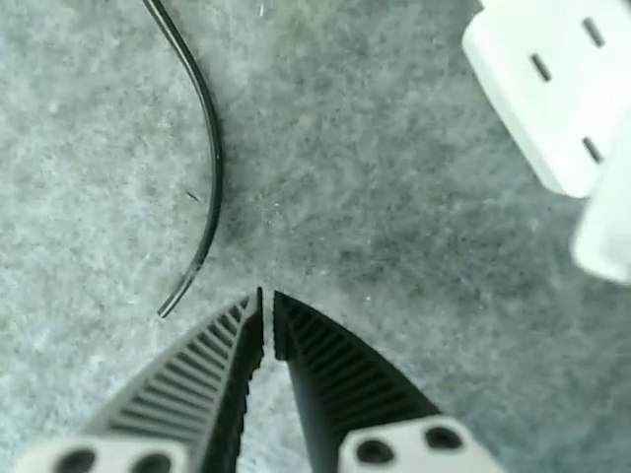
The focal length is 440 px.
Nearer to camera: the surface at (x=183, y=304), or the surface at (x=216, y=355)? That's the surface at (x=216, y=355).
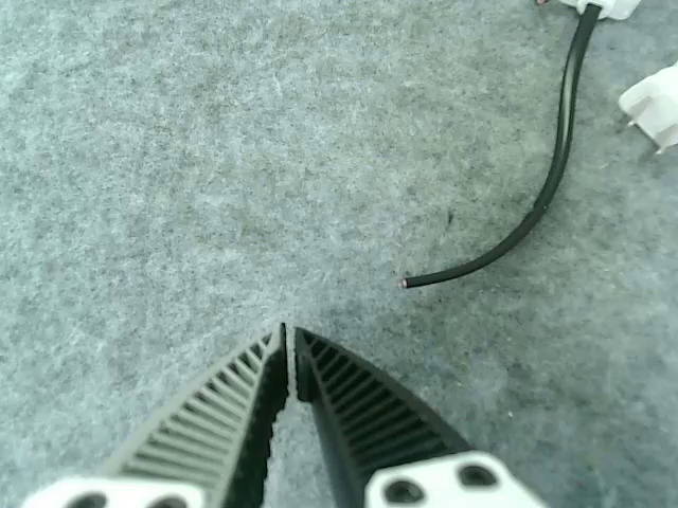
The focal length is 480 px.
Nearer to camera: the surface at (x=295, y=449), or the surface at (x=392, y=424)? That's the surface at (x=392, y=424).
